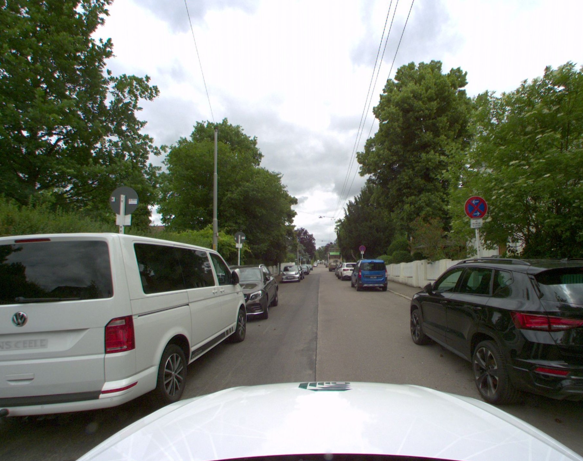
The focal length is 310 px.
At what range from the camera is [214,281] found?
5.35 metres

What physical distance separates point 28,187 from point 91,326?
1063cm

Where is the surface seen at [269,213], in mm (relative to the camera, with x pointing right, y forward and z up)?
(-1603, 24176, 1188)

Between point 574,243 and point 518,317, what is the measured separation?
6.23 metres

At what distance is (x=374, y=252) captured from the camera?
41497 millimetres

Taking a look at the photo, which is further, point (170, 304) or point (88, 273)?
point (170, 304)

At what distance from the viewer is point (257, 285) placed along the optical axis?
9301mm

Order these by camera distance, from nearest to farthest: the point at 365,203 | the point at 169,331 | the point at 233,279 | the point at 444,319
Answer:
the point at 169,331
the point at 444,319
the point at 233,279
the point at 365,203

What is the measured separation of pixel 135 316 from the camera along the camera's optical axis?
3.12m

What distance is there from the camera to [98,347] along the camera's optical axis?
9.62 feet

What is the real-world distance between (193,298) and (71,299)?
1.55 metres

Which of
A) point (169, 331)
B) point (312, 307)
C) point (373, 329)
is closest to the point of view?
point (169, 331)

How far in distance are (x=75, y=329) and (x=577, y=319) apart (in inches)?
182

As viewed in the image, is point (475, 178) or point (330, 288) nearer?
point (475, 178)

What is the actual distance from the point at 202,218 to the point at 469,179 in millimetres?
17015

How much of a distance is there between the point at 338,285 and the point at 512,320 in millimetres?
19498

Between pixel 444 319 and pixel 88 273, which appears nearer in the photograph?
pixel 88 273

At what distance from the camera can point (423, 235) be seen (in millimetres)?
15730

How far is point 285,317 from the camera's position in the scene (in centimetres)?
920

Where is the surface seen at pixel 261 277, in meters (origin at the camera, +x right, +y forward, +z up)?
(-0.97, 10.35, -1.53)

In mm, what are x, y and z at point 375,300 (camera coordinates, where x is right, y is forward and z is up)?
(3543, 12761, -2910)

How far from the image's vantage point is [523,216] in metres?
7.46

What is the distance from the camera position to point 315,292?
1686cm
